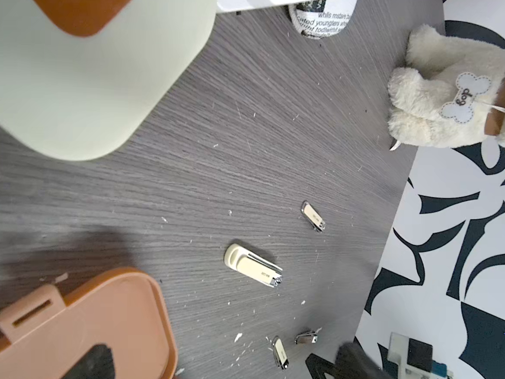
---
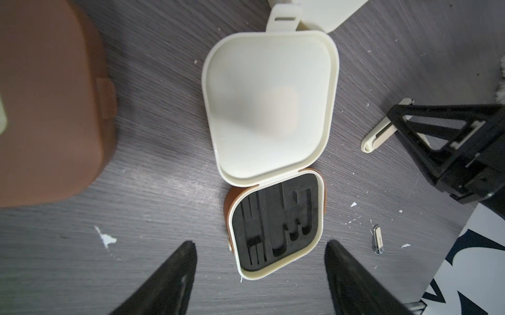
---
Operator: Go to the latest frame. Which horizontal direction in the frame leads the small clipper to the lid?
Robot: Left.
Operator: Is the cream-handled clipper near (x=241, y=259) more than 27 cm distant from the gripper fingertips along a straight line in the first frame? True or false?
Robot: False.
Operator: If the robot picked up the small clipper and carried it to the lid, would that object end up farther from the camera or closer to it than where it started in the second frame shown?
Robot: Closer.
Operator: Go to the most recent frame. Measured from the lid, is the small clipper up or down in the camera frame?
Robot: Down.
